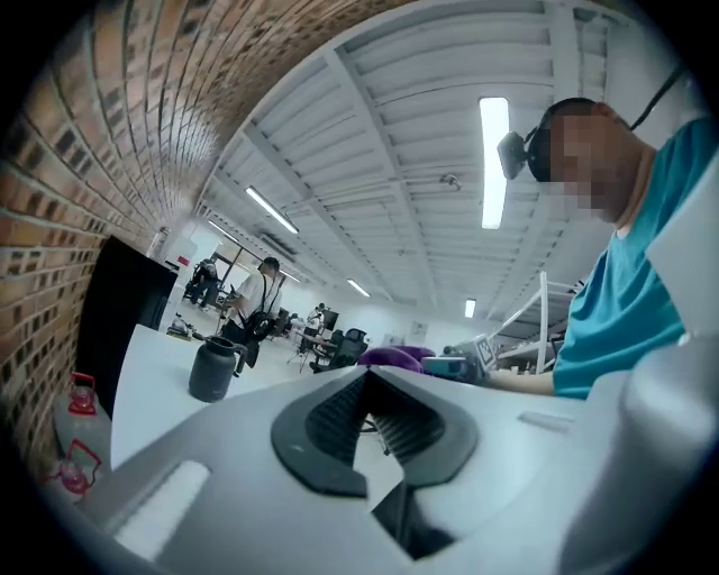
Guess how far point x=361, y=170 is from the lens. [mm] 1898mm
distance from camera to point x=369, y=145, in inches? 61.1in
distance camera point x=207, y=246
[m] 4.165m
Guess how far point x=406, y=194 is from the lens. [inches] 73.4in
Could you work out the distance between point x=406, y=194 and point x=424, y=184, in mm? 249mm
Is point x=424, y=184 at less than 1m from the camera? Nope
